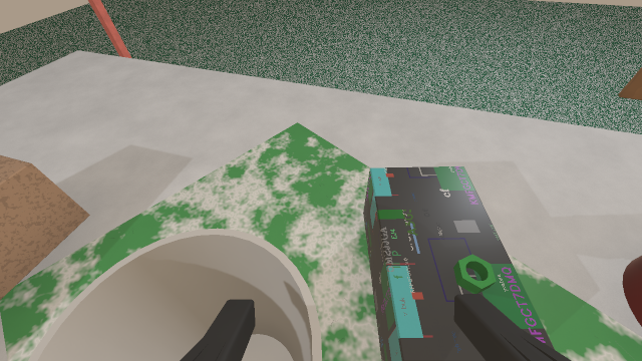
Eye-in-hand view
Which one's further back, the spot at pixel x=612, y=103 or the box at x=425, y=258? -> The spot at pixel x=612, y=103.
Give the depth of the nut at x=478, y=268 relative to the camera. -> Approximately 0.144 metres.
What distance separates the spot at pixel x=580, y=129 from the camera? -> Approximately 0.318 metres.
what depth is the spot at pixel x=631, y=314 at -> Approximately 0.185 metres.
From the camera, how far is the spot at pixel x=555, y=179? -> Approximately 0.267 metres.
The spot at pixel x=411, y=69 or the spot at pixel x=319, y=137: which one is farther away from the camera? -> The spot at pixel x=411, y=69.
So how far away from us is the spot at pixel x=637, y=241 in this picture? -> Approximately 0.221 metres.
